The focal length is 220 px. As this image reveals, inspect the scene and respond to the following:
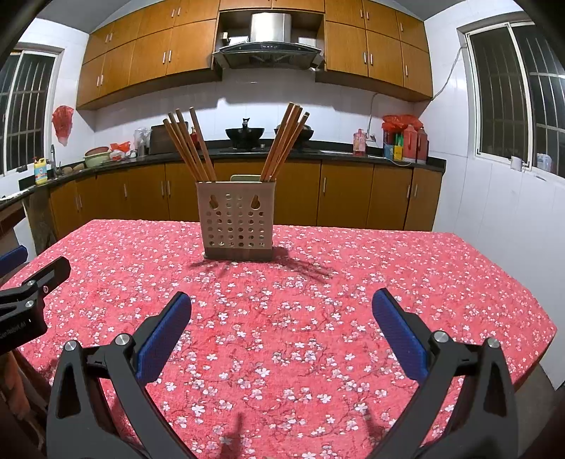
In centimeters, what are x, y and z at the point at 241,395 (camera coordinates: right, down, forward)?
(-3.7, 15.4, 15.7)

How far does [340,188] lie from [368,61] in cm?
117.9

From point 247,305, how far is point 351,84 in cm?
214.5

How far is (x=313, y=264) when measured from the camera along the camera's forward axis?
386 millimetres

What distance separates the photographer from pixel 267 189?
1.113ft

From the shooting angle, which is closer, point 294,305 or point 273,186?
point 294,305

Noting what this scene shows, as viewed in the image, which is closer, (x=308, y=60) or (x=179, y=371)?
(x=179, y=371)

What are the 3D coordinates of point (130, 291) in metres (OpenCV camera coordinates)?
(-0.238, 0.097, 0.271)

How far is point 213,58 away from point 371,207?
176.0 cm

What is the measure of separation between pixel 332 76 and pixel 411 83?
0.756 meters

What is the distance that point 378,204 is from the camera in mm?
1603

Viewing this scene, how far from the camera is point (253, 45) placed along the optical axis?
1186 millimetres

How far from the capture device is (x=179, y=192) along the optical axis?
4.831 feet

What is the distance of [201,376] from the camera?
0.169m

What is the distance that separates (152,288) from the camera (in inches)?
11.32

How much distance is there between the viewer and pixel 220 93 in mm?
1708

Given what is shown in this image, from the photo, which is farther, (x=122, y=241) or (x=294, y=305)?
(x=122, y=241)

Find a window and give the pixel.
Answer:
(512,106)

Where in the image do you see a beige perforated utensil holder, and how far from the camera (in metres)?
[237,221], 0.360 metres

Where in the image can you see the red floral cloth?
(318, 318)
